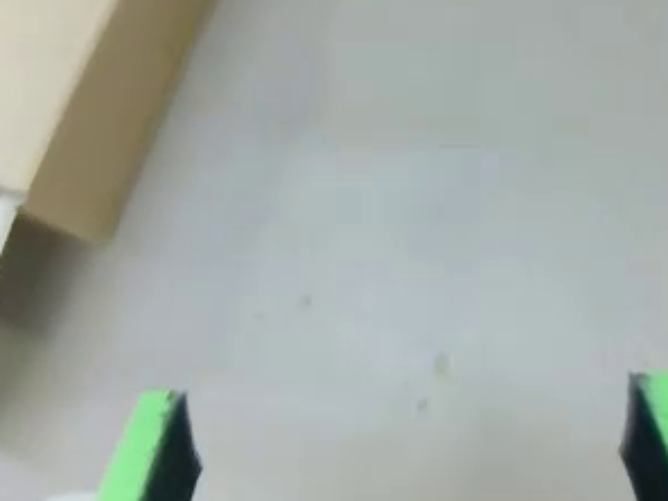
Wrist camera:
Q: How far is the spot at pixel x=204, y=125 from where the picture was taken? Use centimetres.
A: 44.7 centimetres
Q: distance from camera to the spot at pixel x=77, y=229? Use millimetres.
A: 409 millimetres
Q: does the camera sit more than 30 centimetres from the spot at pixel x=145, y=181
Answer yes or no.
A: yes
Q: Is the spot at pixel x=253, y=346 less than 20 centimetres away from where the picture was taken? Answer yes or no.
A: no
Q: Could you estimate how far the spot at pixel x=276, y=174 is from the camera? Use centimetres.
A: 43.8 centimetres
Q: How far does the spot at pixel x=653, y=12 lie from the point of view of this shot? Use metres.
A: 0.428 metres
